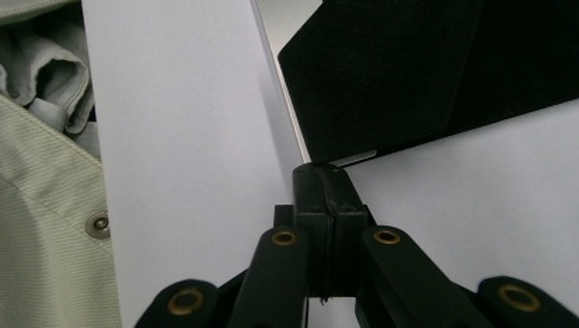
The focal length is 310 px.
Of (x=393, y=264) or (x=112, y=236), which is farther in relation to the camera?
(x=112, y=236)

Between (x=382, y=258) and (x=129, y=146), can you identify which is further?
(x=129, y=146)

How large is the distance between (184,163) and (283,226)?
7.4 cm

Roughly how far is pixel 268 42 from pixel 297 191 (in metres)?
0.082

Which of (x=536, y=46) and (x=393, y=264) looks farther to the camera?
(x=536, y=46)

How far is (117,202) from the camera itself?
0.133m

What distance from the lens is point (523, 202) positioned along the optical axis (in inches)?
4.48

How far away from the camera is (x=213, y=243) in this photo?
4.86 inches

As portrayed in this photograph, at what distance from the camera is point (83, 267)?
174mm

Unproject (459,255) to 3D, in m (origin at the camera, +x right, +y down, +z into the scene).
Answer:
(0.063, 0.034, 0.112)

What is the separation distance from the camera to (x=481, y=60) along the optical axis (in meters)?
0.125

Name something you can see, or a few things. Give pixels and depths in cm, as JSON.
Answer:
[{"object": "pale sleeve", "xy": [37, 208], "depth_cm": 17.4}]

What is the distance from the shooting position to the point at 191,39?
146 mm

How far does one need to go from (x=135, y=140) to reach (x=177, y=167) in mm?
25

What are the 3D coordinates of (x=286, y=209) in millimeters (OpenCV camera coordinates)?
(-1, 13, 86)

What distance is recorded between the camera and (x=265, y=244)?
0.222 ft

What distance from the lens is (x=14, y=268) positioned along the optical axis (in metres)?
0.168

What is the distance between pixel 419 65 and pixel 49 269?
0.217 meters
